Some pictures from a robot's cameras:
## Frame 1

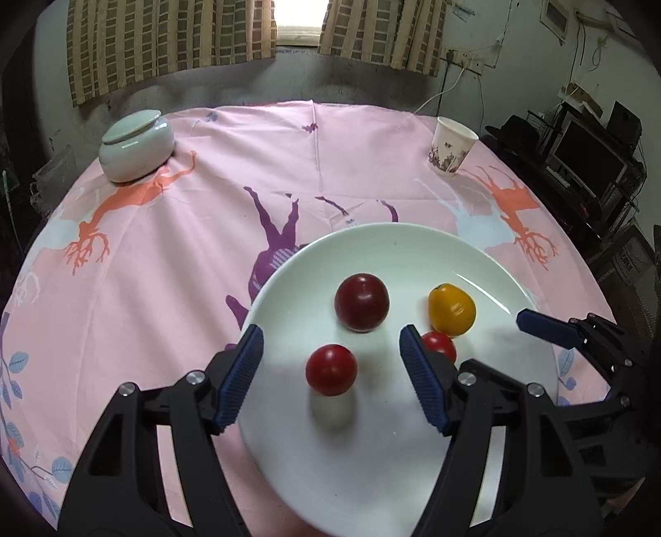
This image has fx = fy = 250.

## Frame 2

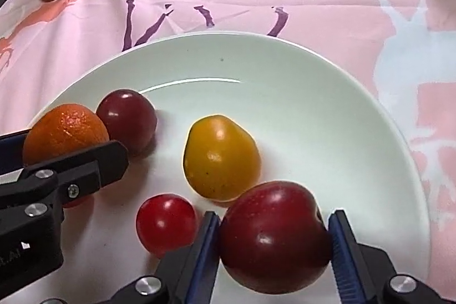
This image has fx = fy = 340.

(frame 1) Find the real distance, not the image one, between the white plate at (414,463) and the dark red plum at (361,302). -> Looks like 12.2cm.
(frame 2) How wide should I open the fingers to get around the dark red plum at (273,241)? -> It's about 3.7cm across.
